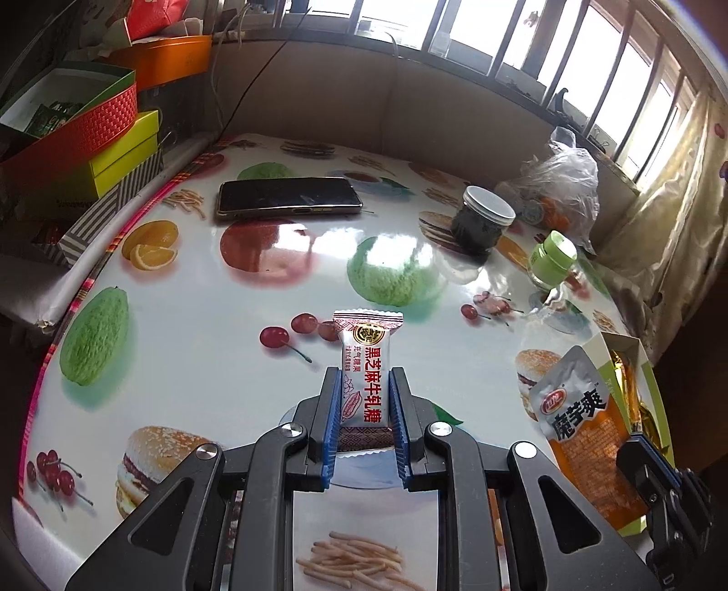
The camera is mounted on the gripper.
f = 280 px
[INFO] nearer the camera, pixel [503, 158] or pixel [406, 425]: Pixel [406, 425].
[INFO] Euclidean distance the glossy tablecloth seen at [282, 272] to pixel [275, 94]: 0.39 m.
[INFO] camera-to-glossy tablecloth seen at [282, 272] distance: 0.23 m.
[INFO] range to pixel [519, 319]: 0.26 m.
